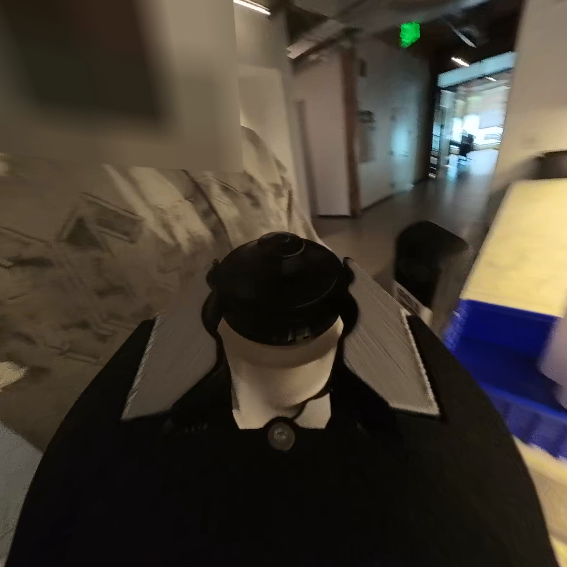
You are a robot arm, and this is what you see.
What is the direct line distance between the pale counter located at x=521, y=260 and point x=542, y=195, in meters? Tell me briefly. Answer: Estimated: 1.17 m.
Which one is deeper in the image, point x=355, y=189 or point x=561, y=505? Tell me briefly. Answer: Probably point x=355, y=189.
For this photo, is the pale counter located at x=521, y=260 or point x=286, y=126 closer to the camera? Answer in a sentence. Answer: It's the pale counter located at x=521, y=260.
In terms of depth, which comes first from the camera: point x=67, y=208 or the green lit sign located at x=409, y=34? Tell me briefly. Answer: point x=67, y=208
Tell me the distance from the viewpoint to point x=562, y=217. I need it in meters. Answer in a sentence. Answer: The camera is 1.20 m from point x=562, y=217.
